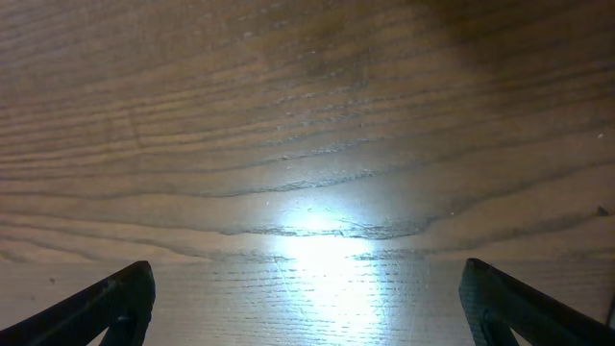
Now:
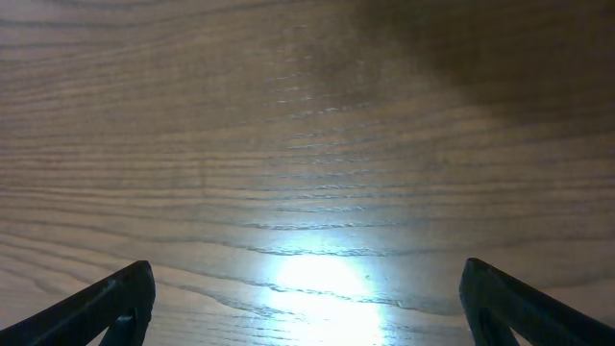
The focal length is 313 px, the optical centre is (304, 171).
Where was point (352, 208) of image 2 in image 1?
[284, 139]
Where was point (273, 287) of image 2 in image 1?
[222, 231]
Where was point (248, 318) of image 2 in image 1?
[203, 264]
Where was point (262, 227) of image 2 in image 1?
[203, 170]
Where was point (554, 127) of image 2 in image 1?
[481, 22]
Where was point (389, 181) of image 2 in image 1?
[317, 105]
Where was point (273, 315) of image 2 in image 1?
[226, 259]
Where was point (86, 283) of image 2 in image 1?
[47, 248]
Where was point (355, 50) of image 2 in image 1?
out of view
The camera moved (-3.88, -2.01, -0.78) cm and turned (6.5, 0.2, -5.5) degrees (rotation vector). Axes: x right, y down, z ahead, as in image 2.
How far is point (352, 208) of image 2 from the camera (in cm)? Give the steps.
Match in image 1: (284, 139)
Lens distortion: small
Without the rotation = (284, 139) rotated by (-6.5, -0.2, 5.5) degrees = (284, 173)
Parallax in x = 284 - 352 = -68 px
Pixels from centre = 284 - 304 = -20 px
Depth = (focal length * move right - pixels from centre * move ahead) / parallax = (313 * (-3.88) - (-20) * (-0.78)) / (-68) = (-1214.44 - 15.6) / (-68) = -1230.04 / (-68) = 18.1 cm
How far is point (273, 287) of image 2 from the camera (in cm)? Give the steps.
Match in image 1: (222, 231)
Lens distortion: small
Without the rotation = (222, 231) rotated by (-6.5, -0.2, 5.5) degrees = (211, 260)
Parallax in x = 211 - 273 = -62 px
Pixels from centre = 211 - 304 = -93 px
Depth = (focal length * move right - pixels from centre * move ahead) / parallax = (313 * (-3.88) - (-93) * (-0.78)) / (-62) = (-1214.44 - 72.54) / (-62) = -1286.98 / (-62) = 20.8 cm
